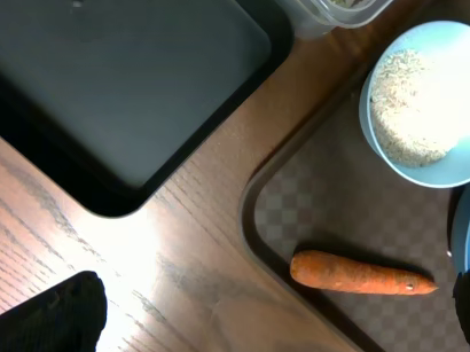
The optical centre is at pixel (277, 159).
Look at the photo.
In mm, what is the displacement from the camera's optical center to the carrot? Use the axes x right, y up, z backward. [34, -84, -280]
